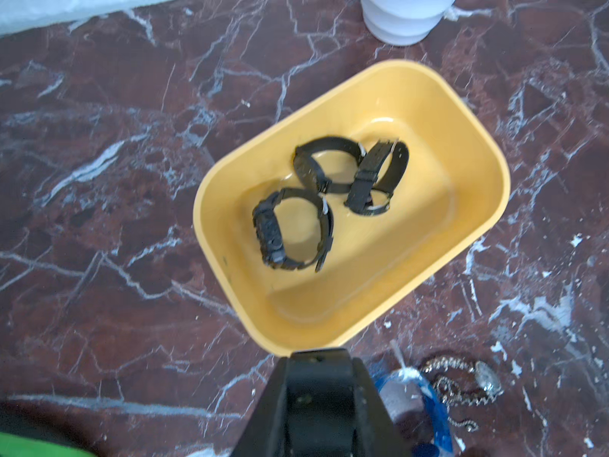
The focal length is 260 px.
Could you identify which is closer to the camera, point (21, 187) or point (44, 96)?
point (21, 187)

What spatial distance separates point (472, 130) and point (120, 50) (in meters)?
0.397

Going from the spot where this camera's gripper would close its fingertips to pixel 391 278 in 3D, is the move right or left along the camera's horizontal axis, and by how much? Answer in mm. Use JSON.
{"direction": "right", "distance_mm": 74}

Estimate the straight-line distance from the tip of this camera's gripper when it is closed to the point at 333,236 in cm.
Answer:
14.8

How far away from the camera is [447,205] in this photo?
258 mm

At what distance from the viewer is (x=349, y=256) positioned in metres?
0.254

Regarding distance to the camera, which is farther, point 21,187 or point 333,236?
point 21,187

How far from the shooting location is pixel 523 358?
0.755ft

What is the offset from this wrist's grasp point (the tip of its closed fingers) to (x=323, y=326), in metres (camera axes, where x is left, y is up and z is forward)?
(-0.010, -0.032, 0.134)

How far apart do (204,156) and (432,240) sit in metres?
0.255

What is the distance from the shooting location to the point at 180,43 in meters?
0.318

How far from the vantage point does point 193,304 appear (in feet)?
0.848

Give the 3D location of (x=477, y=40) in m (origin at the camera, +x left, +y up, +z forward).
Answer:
(-0.216, 0.219, 0.300)

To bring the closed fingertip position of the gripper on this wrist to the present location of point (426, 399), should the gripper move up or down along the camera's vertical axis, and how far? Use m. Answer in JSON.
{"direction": "down", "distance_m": 0.094}

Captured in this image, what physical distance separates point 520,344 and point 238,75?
0.403 m

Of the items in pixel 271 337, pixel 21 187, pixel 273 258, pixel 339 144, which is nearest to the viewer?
pixel 271 337

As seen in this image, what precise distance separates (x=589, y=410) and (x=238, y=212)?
37.6cm

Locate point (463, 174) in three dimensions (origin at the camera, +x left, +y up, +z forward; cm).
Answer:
(-15.9, 5.0, 24.2)

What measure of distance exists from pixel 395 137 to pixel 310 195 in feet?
0.383

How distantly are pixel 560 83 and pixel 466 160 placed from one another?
0.193 metres

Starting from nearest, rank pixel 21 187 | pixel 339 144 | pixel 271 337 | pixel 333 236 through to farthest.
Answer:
pixel 271 337, pixel 333 236, pixel 339 144, pixel 21 187

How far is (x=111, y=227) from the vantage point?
0.912 feet

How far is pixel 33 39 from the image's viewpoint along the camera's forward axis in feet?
1.076

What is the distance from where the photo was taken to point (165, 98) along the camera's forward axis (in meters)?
0.304

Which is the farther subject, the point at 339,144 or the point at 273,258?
the point at 339,144

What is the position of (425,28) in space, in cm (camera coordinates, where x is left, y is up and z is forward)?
(-13.8, 21.2, 27.9)

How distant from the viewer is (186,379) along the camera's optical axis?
24.6 cm
